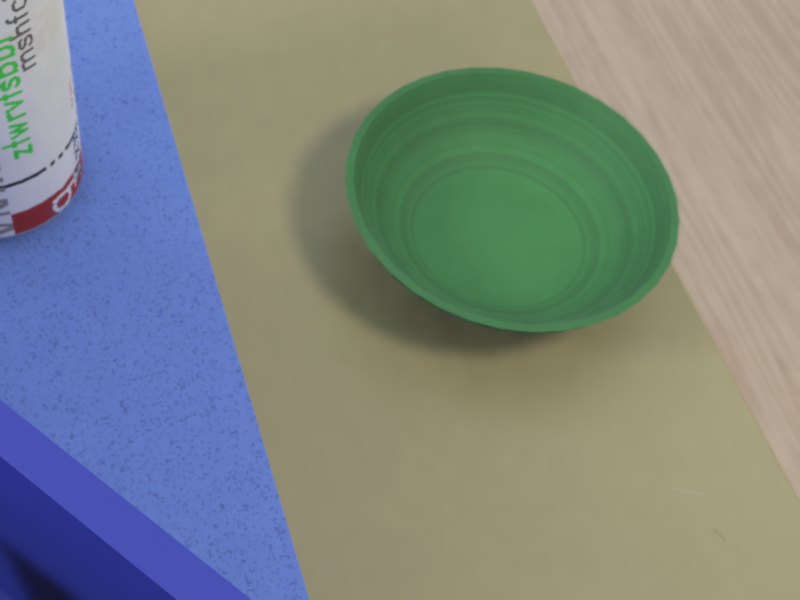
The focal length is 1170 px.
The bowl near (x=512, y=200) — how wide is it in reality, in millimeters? 122
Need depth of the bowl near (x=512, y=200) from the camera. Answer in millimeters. 459
